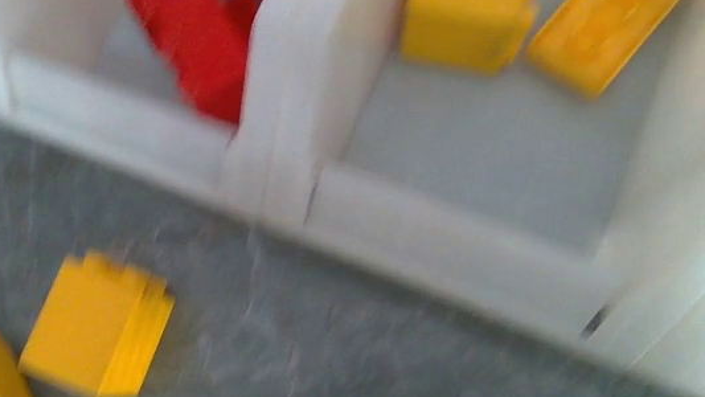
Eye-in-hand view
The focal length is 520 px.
[INFO] width across the loose yellow brick seen at column 97, row 326: 43mm
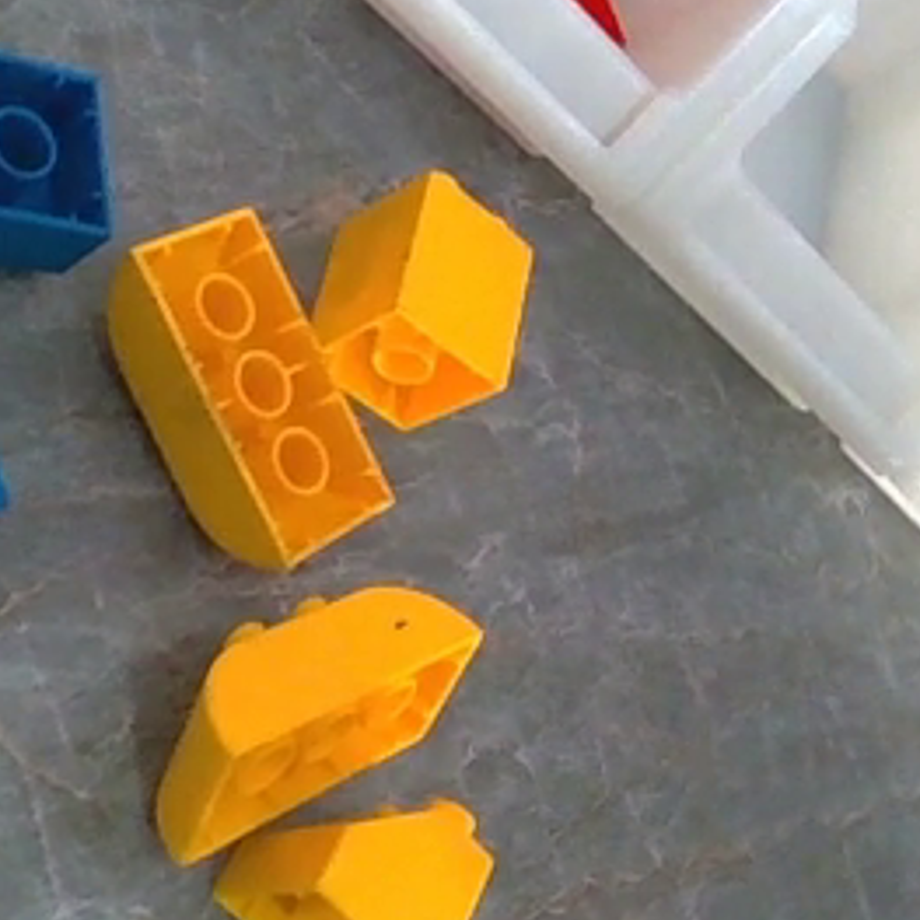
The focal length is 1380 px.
[INFO] width across the yellow brick seen at column 260, row 386: 37mm
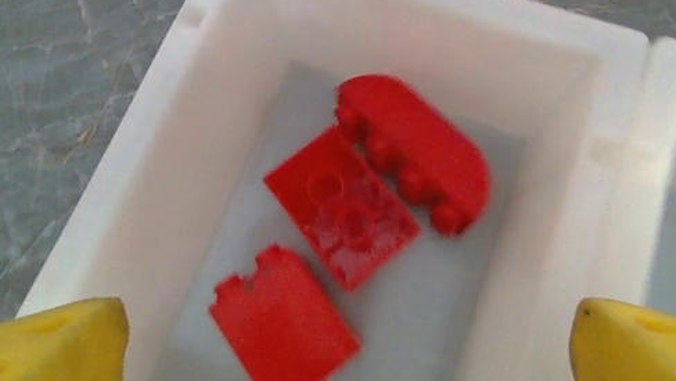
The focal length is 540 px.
[INFO] width across the flat four-stud plate seen at column 341, row 207: 31mm
